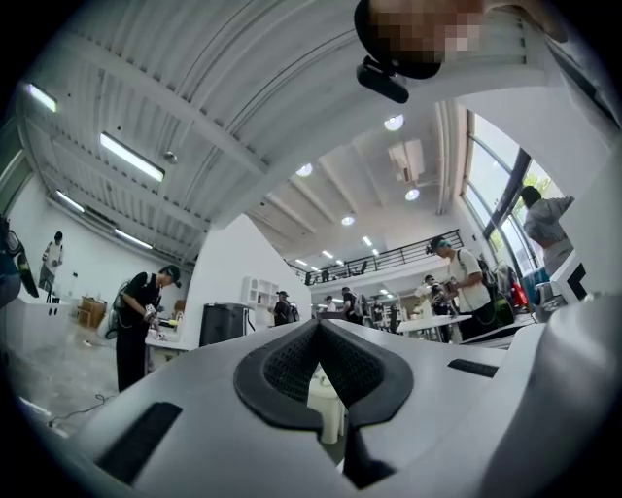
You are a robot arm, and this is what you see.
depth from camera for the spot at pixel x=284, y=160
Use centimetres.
It's roughly 143.5cm from the lens.
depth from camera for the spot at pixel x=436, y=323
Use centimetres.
It's roughly 85.3cm from the lens.
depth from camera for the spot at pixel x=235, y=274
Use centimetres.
It's roughly 296.0cm from the lens.
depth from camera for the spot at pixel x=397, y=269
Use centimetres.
It's roughly 535.5cm from the lens.
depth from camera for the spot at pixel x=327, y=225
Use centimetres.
It's roughly 825.5cm from the lens.
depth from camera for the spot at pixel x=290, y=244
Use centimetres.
It's roughly 937.2cm from the lens.
